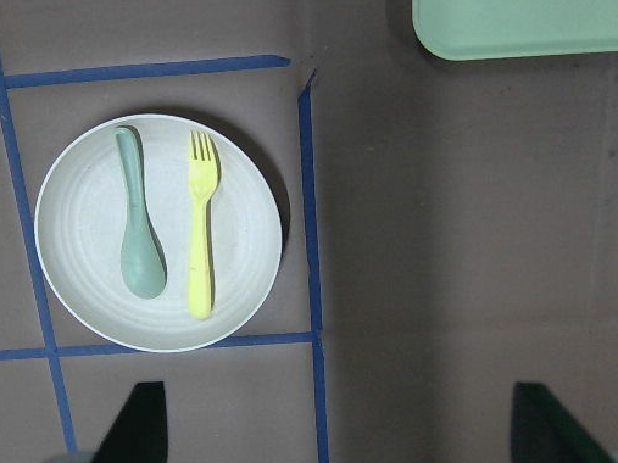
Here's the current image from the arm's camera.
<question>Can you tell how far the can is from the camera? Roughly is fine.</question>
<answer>No can in view, so I can't say.</answer>
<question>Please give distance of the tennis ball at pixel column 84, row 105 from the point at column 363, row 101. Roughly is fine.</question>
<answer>This image doesn't seem to have a tennis ball in it.</answer>
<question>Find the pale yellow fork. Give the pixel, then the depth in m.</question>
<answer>column 201, row 240, 0.47 m</answer>
